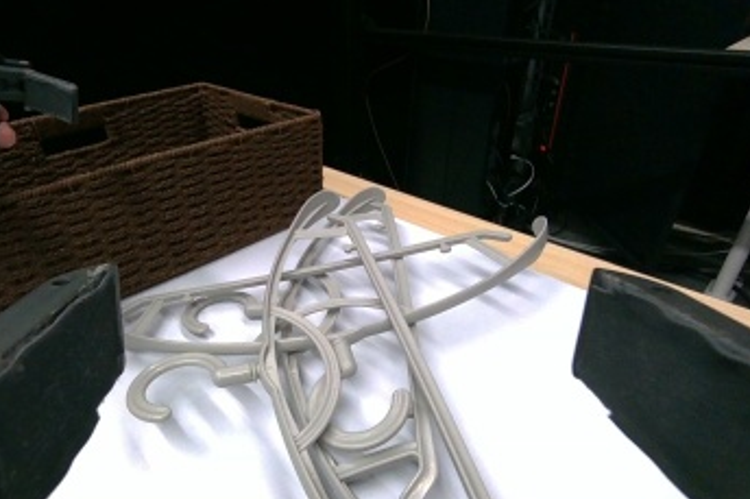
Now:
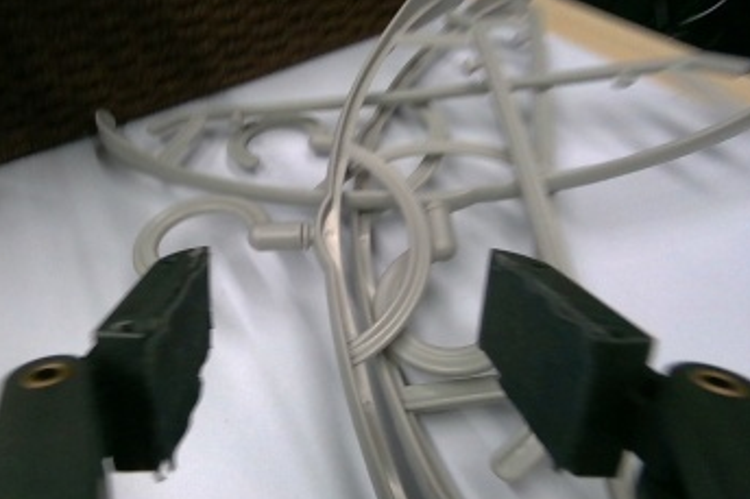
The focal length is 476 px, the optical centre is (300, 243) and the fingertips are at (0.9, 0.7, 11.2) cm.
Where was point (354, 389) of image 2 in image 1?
[302, 467]
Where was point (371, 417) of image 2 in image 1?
[317, 483]
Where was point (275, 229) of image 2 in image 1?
[231, 370]
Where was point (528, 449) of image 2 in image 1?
[420, 489]
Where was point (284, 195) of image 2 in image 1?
[232, 348]
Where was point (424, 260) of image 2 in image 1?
[336, 377]
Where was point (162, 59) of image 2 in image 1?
[126, 261]
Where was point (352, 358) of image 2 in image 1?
[297, 447]
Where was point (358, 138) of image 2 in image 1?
[280, 303]
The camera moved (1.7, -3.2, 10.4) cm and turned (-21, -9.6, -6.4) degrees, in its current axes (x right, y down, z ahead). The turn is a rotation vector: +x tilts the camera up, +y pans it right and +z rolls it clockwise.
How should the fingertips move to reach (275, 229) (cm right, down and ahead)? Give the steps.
In image 1: (231, 370)
Lens distortion: small
With the camera's turn undone = (231, 370) rotated by (21, 9.6, 6.4) degrees = (309, 188)
Disparity in y = 188 - 229 = -41 px
Pixels from centre = 188 - 243 = -55 px
Depth = (focal length * move down - pixels from centre * move ahead) / disparity = (476 * (-3.2) - (-55) * 10.4) / (-41) = (-1523.2 - (-572)) / (-41) = -951.2 / (-41) = 23.2 cm
Right of the camera = (x - centre x) * depth / focal length = (275 - 300) * 23.2 / 476 = -1.2 cm
Down from the camera = (y - centre y) * depth / focal length = (229 - 243) * 23.2 / 476 = -0.7 cm
From the fingertips = (right, down, depth) - fingertips = (-1.2, -0.7, 23.2) - (0.9, 0.7, 11.2) = (-2.1, -1.4, 12.0) cm
Is that point where the fingertips would close? no
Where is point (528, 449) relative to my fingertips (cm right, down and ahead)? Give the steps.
In image 1: (420, 489)
Lens distortion: small
With the camera's turn undone = (420, 489) rotated by (21, 9.6, 6.4) degrees = (473, 317)
Disparity in y = 317 - 449 = -132 px
Pixels from centre = 317 - 243 = 74 px
Depth = (focal length * move down - pixels from centre * move ahead) / disparity = (476 * (-3.2) - 74 * 10.4) / (-132) = (-1523.2 - 769.6) / (-132) = -2292.8 / (-132) = 17.4 cm
Right of the camera ≈ 8.4 cm
Down from the camera ≈ 7.6 cm
From the fingertips = (right, down, depth) - fingertips = (8.4, 7.6, 17.4) - (0.9, 0.7, 11.2) = (7.5, 6.9, 6.2) cm
Is that point where the fingertips would close? no
